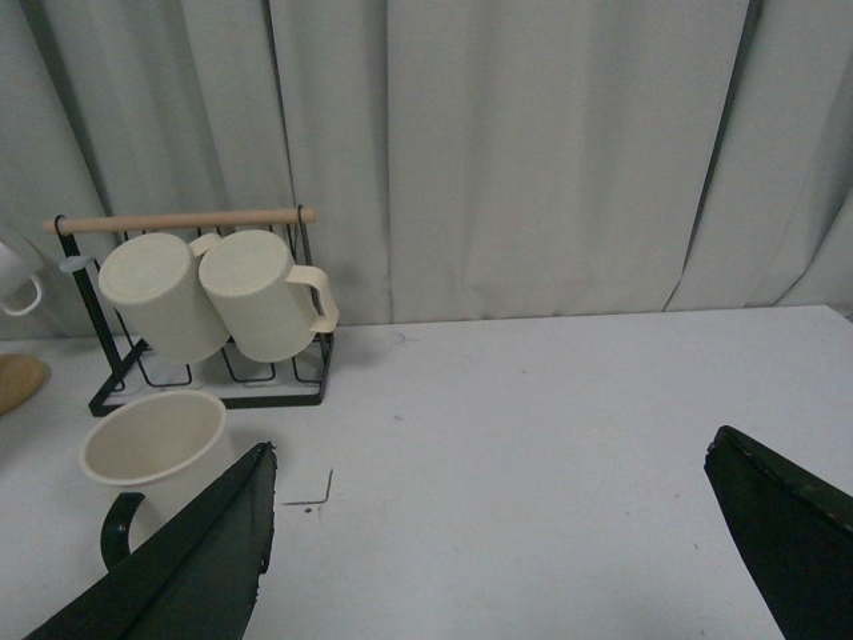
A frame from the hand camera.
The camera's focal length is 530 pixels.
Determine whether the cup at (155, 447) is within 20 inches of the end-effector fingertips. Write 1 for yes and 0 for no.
1

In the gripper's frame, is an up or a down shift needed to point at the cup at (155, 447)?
down

